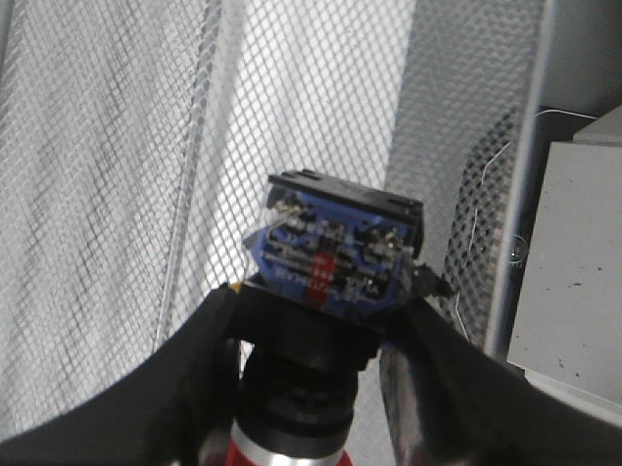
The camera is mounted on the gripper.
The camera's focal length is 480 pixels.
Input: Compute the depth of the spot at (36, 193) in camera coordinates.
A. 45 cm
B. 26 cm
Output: B
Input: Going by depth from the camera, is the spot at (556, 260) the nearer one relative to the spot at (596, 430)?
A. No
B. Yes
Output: A
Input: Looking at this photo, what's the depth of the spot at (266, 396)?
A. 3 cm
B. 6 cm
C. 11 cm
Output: C
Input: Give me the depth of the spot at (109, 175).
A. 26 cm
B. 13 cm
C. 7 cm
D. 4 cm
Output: A
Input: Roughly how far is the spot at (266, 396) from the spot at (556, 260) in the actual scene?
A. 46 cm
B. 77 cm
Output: B
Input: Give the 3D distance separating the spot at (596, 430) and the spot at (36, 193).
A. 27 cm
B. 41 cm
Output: A
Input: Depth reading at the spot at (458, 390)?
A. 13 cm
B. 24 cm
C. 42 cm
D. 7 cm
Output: D
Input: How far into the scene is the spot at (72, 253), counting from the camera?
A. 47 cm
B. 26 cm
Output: B
